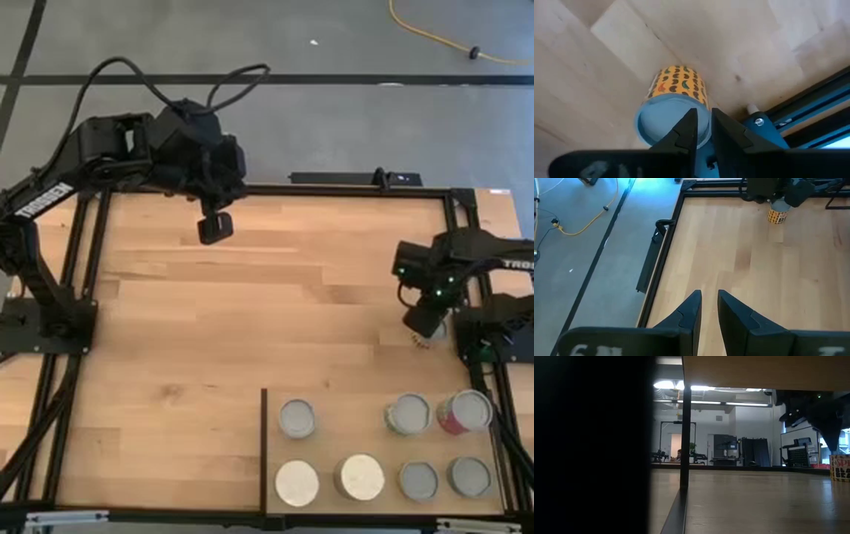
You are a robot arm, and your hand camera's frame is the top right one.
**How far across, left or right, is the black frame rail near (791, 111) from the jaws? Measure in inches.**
right by 3.9

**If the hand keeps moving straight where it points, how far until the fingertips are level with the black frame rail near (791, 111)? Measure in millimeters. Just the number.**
57

